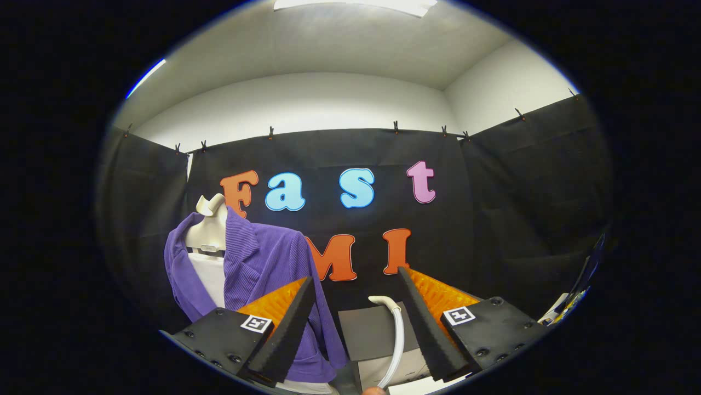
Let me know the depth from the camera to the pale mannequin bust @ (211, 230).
30.0 centimeters.
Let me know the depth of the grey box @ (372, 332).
45.0 centimeters.
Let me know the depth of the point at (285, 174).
95.3 centimeters.
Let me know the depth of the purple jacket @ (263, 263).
29.3 centimeters.
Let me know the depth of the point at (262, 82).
150.5 centimeters.
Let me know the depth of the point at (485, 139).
101.6 centimeters.
